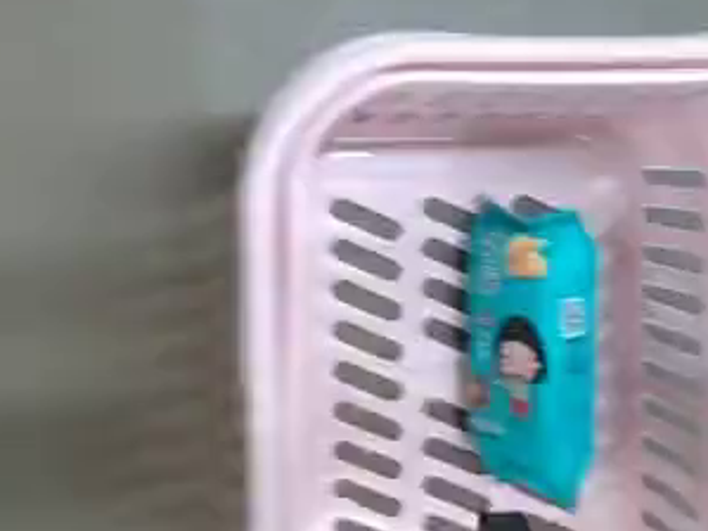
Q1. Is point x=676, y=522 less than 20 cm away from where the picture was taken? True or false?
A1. false

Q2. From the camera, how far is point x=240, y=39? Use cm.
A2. about 39 cm

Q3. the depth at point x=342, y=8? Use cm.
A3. about 40 cm

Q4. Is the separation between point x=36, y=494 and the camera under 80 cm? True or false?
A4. true

